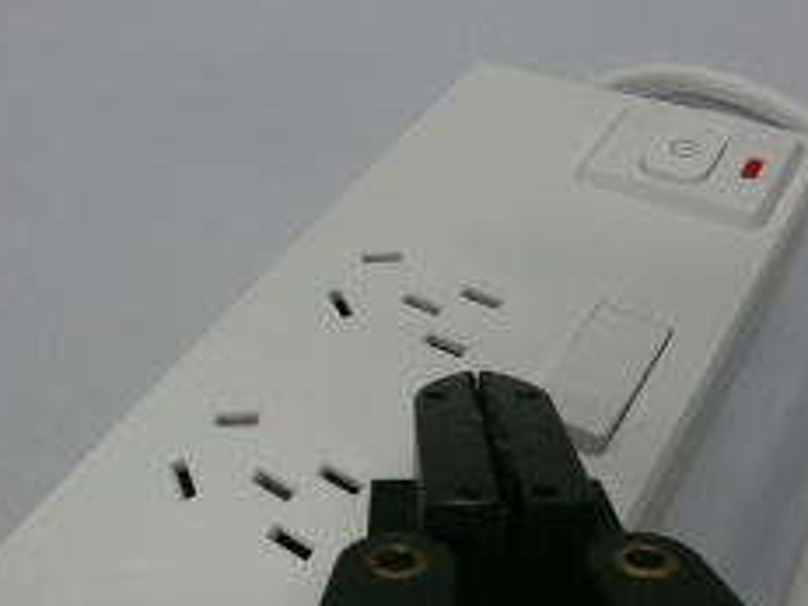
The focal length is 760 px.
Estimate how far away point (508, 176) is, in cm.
16.0
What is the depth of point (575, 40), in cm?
23.0
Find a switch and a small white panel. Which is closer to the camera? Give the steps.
Switch: pixel (694, 159), depth ~ 15.2 cm
Small white panel: pixel (606, 373), depth ~ 12.5 cm
Comparison: 12.5 < 15.2
Closer: small white panel
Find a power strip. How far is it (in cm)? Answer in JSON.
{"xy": [250, 373], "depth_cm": 13.7}
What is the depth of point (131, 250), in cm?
20.0
